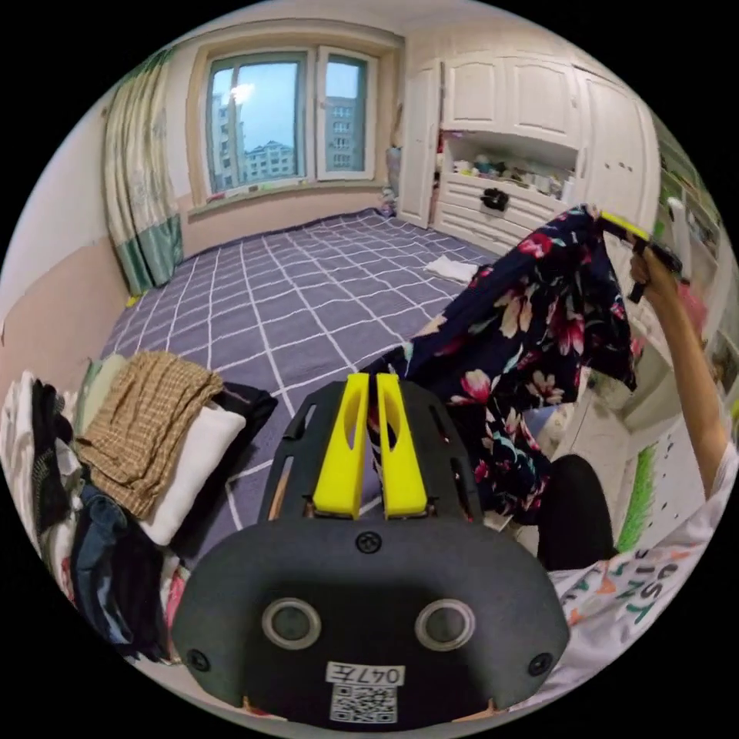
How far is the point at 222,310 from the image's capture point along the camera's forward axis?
2.233 feet

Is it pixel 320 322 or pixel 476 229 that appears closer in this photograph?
pixel 320 322

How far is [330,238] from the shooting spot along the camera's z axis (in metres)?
1.280

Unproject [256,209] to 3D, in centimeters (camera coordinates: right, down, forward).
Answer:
(-84.0, -119.4, 116.0)

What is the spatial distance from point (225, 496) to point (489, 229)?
1.707 m

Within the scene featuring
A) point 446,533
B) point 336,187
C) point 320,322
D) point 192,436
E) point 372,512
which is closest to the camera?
point 446,533

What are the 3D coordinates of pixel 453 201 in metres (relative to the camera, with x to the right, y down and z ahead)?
(0.561, -1.204, 1.157)

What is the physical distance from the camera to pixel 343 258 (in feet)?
3.389

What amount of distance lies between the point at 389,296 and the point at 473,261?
0.757 metres

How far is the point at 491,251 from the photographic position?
1146mm

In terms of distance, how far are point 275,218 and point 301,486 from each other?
6.074 ft

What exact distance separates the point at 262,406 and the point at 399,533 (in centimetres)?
43.1

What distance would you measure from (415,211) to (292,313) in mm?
1442

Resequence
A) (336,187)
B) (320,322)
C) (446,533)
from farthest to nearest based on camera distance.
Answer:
1. (336,187)
2. (320,322)
3. (446,533)

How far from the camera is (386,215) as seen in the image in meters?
1.595

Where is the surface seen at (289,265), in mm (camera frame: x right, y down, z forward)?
(-412, -545, 952)

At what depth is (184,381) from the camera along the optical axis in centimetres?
27.8

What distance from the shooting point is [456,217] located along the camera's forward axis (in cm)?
120.8

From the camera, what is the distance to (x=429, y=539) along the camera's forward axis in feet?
0.154

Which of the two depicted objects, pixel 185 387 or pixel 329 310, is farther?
pixel 329 310

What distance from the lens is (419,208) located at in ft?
4.450

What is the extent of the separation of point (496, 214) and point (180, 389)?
1.639 metres

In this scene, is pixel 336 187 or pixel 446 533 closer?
pixel 446 533
